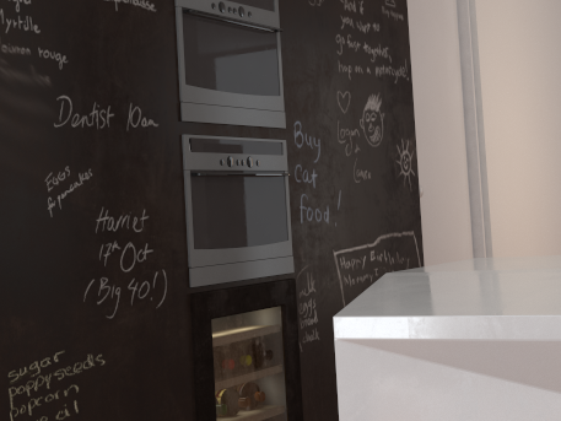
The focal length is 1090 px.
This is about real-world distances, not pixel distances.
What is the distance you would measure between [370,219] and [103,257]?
1.56 meters

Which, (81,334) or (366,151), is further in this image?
(366,151)

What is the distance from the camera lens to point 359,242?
4225 millimetres

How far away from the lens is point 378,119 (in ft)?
14.5

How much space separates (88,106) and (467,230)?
111 inches

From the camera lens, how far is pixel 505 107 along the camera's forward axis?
224 inches

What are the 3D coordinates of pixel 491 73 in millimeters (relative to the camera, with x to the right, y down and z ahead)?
(1091, -709, 5548)

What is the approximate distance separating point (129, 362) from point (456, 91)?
9.26ft

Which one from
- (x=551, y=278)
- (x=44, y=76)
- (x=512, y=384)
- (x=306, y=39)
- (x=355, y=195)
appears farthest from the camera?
(x=355, y=195)

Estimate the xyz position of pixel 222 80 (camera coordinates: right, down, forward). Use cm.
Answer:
(-19, -42, 350)

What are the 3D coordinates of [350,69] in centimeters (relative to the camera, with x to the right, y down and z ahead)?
(28, -55, 424)

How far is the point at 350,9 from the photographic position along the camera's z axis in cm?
427

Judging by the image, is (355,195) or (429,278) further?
(355,195)

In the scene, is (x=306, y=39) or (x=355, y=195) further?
(x=355, y=195)

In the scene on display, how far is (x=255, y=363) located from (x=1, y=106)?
1.30 m

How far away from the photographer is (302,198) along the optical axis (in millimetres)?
3890

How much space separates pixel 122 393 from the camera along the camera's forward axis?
120 inches

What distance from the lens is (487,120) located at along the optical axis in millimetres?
5463

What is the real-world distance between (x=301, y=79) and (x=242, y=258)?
764 mm

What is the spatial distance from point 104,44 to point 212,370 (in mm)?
1041

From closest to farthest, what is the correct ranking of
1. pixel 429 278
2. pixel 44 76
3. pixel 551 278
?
pixel 551 278 < pixel 429 278 < pixel 44 76

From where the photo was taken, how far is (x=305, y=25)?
3968mm

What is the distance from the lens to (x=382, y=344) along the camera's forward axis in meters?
1.62
